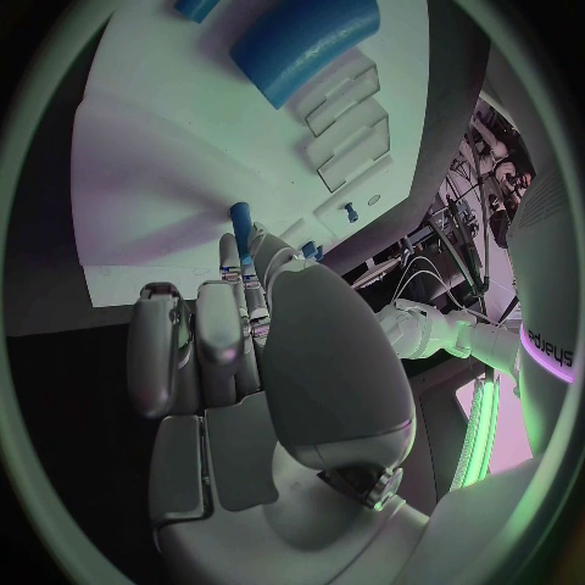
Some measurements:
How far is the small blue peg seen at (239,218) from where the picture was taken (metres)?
Around 0.121 m
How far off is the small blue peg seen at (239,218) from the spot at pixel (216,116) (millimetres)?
Around 64 mm
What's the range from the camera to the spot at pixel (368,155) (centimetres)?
Around 11.6 cm
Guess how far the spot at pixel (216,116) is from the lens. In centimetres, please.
Around 6.8 cm
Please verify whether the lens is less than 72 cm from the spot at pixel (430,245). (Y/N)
N
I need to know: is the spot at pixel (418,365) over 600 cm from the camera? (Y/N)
N
